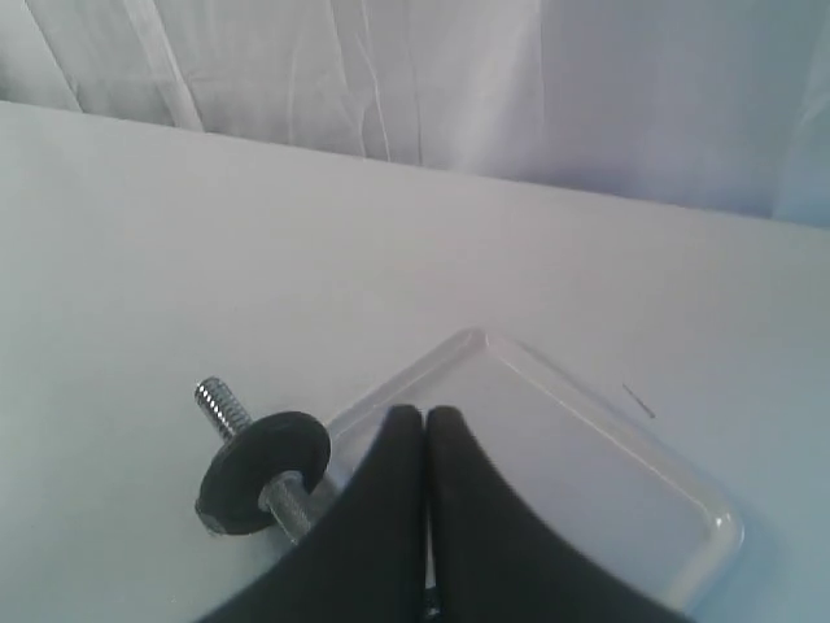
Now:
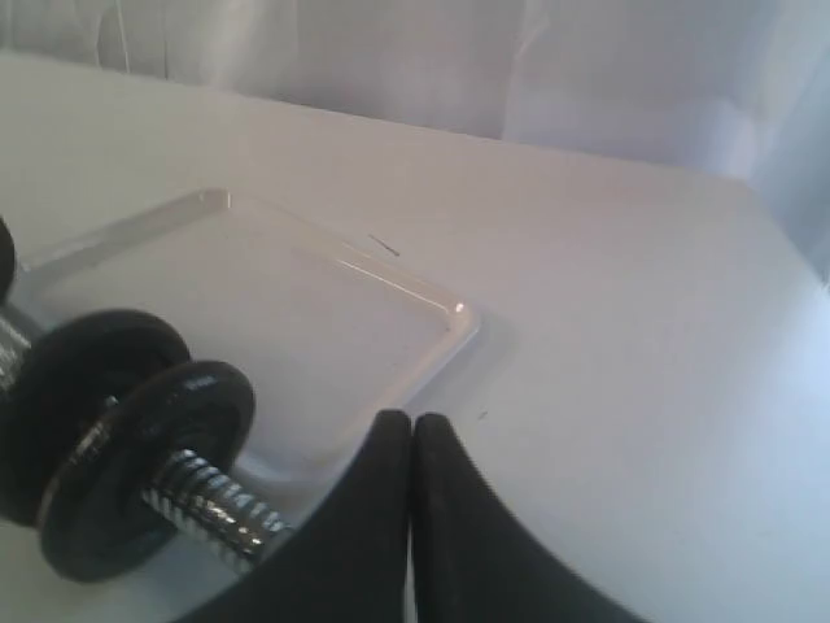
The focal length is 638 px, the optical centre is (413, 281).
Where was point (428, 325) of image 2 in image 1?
[687, 527]
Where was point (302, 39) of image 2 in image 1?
[552, 129]
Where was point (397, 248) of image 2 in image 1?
[651, 407]
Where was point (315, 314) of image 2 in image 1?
[570, 498]
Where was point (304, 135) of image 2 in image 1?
[550, 231]
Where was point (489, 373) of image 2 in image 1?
[754, 607]
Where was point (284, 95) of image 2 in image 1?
[530, 177]
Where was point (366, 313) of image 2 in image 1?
[620, 502]
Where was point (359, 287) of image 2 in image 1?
[613, 463]
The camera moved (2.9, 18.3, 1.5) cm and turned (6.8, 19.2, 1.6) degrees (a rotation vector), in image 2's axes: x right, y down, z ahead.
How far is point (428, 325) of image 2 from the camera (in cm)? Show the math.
Match in image 1: (687, 527)
Lens distortion: small
Corrected for the turn = (687, 527) rotated by (-6.8, -19.2, -1.6) degrees = (473, 589)
Parallax in y = 589 - 325 = 264 px
Pixels from centre = 589 - 281 = 308 px
Depth = (focal length * move down - pixels from centre * move ahead) / parallax = (638 * 18.3 - 308 * 1.5) / 264 = (11675.4 - 462) / 264 = 11213.4 / 264 = 42.5 cm
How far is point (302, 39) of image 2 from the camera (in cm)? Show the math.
Match in image 1: (552, 129)
Lens distortion: small
Corrected for the turn = (552, 129) rotated by (-6.8, -19.2, -1.6) degrees = (332, 209)
Parallax in y = 209 - 39 = 170 px
Pixels from centre = 209 - 281 = -72 px
Depth = (focal length * move down - pixels from centre * move ahead) / parallax = (638 * 18.3 - (-72) * 1.5) / 170 = (11675.4 - (-108)) / 170 = 11783.4 / 170 = 69.3 cm
